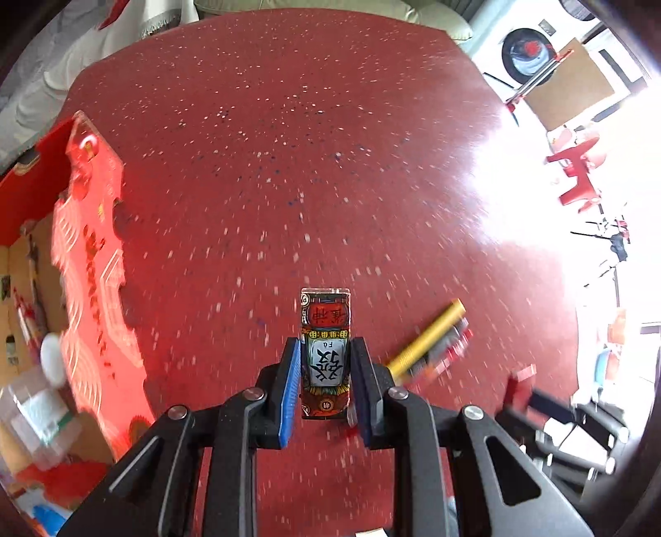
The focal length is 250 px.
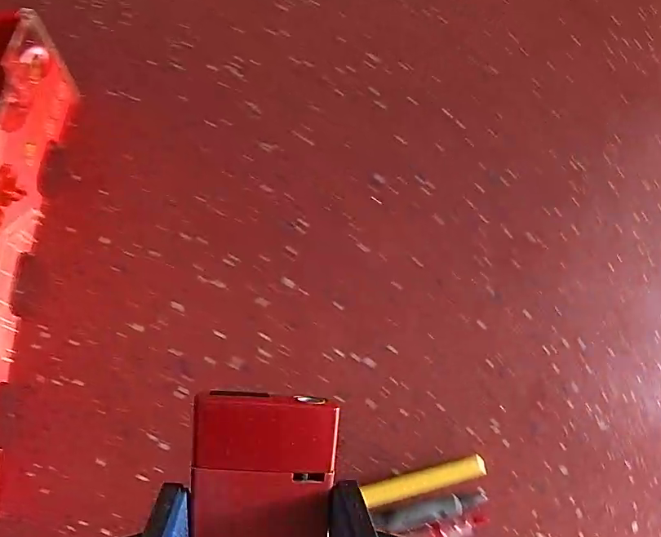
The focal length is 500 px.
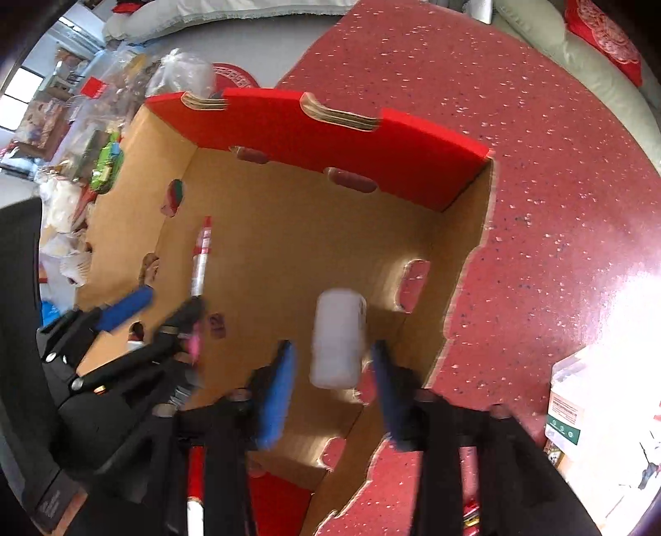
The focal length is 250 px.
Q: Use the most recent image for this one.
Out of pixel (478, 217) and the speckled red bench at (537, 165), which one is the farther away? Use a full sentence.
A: Between pixel (478, 217) and the speckled red bench at (537, 165), the object deeper in the scene is the speckled red bench at (537, 165).
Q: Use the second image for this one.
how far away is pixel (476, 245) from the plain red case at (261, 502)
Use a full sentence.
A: Measured point to point, the plain red case at (261, 502) and pixel (476, 245) are 22.3 centimetres apart.
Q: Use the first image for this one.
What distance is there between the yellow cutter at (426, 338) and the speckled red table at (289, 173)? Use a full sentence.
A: The distance of the yellow cutter at (426, 338) from the speckled red table at (289, 173) is about 19.2 centimetres.
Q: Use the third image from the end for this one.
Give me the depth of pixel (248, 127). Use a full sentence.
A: Pixel (248, 127) appears at a camera distance of 21.0 centimetres.
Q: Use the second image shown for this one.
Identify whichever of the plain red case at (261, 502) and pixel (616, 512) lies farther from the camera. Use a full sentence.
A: In terms of distance to the camera, between the plain red case at (261, 502) and pixel (616, 512) the larger belongs to pixel (616, 512).
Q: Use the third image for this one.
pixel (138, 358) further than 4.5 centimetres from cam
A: yes
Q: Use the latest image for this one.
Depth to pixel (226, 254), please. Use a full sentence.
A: Pixel (226, 254) sits 18.9 centimetres from the camera.
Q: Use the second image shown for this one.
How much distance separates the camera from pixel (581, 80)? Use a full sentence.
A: The range from the camera to pixel (581, 80) is 34.2 centimetres.
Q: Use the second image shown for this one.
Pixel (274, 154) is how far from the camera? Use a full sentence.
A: Pixel (274, 154) appears at a camera distance of 29.8 centimetres.
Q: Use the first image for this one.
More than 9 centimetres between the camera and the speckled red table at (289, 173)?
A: yes
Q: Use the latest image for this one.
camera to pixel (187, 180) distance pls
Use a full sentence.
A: The distance from the camera to pixel (187, 180) is 19.7 centimetres.
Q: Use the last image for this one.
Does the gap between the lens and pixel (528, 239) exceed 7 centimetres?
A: yes
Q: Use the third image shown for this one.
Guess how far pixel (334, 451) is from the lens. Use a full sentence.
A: The camera is separated from pixel (334, 451) by 17.6 centimetres.
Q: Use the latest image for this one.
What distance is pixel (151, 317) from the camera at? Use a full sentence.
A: Pixel (151, 317) appears at a camera distance of 20.3 centimetres.
